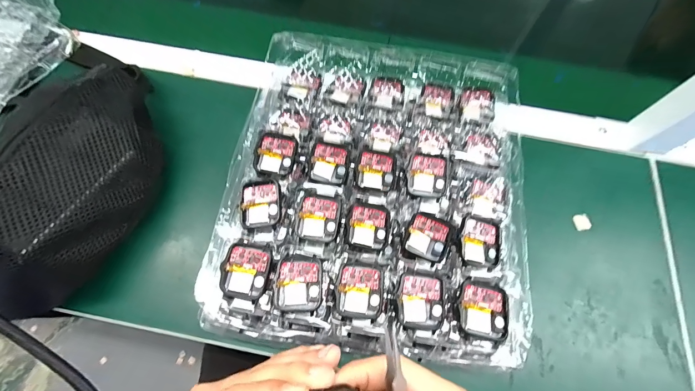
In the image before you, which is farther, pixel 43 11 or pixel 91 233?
pixel 43 11

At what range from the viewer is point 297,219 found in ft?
0.92

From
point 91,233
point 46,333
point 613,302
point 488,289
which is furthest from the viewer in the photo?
point 46,333

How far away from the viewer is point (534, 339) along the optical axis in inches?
12.29

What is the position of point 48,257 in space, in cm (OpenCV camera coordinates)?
(-25.0, 5.2, 26.5)

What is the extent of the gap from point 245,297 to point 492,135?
0.28 meters

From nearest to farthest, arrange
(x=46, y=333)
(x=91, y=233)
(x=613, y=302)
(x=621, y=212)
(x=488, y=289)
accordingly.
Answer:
1. (x=488, y=289)
2. (x=91, y=233)
3. (x=613, y=302)
4. (x=621, y=212)
5. (x=46, y=333)

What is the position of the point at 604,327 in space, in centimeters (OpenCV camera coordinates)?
(25.4, 13.1, 31.4)

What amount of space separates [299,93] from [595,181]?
0.37m

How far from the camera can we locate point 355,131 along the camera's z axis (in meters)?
0.33

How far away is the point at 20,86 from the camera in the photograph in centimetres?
36.5

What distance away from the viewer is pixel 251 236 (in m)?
0.28

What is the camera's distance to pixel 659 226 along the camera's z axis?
1.162 ft

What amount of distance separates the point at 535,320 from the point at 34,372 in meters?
1.21

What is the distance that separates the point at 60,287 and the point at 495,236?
15.54 inches

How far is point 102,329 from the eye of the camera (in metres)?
0.91

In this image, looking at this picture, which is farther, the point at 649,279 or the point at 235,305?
the point at 649,279

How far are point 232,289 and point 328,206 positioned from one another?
10.5cm

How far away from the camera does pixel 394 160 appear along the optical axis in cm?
30.8

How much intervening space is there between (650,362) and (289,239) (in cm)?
36.4

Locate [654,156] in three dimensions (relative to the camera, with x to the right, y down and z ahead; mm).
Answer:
(371, -47, 385)

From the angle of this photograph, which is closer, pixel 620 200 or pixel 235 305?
pixel 235 305

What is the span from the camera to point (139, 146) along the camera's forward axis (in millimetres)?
315
